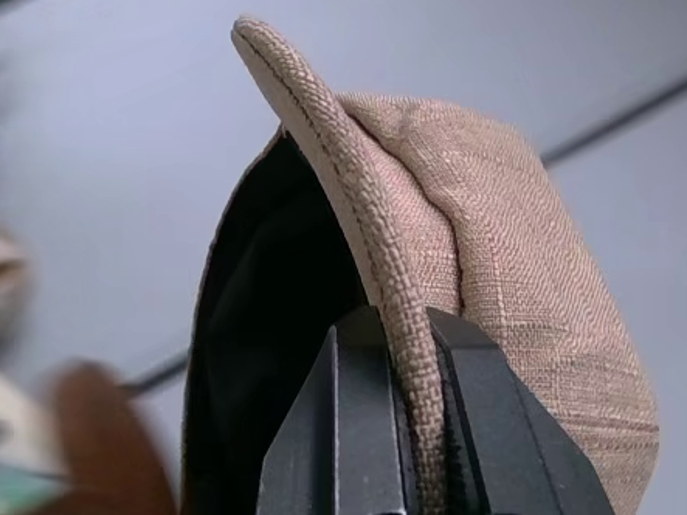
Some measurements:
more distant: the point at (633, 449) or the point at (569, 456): point at (633, 449)
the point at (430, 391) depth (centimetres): 7.1
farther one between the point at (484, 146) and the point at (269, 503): point at (484, 146)
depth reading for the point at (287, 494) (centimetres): 6.0
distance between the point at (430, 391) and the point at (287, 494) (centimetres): 2.1
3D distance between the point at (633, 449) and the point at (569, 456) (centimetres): 6.1
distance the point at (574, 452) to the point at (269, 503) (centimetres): 3.3
